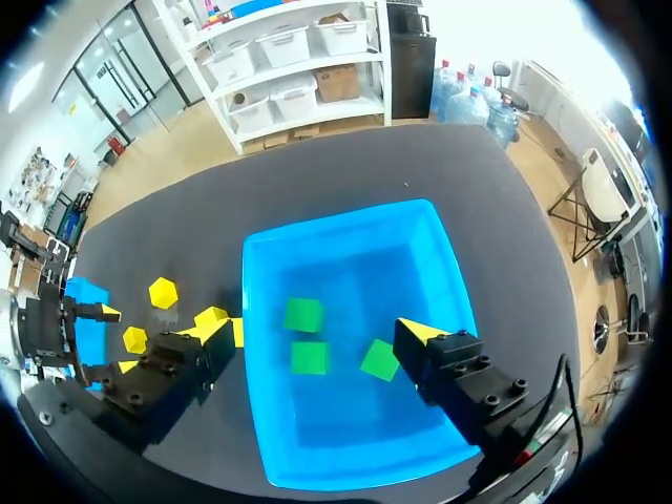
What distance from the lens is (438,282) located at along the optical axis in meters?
0.172

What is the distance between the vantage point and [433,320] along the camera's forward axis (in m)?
0.185

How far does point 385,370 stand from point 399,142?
1.013ft

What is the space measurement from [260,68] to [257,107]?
0.271 m

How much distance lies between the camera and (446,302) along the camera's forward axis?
15.8cm

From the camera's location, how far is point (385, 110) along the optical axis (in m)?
1.255

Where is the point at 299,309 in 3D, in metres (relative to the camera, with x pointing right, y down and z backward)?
(-0.021, 0.057, -0.193)

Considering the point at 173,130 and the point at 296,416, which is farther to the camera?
the point at 173,130

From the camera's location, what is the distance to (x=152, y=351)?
0.182 ft

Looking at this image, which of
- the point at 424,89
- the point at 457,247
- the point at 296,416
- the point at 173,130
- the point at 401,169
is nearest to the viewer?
the point at 296,416

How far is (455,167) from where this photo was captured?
267 mm

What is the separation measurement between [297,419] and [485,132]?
0.516m

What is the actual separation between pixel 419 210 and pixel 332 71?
143.8 cm

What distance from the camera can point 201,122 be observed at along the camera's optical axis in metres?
2.026

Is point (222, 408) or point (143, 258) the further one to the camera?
point (143, 258)

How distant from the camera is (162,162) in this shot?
1.851 metres

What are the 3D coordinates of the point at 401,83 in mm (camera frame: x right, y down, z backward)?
(517, -1068, -1109)

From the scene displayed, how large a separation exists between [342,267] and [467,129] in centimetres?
33.9

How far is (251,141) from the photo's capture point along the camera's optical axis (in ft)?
4.794

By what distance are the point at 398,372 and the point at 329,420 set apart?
84 mm

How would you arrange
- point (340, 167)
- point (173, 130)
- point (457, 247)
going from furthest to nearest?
point (173, 130), point (340, 167), point (457, 247)

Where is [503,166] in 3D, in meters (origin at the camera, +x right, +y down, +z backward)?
(0.292, -0.128, -0.253)
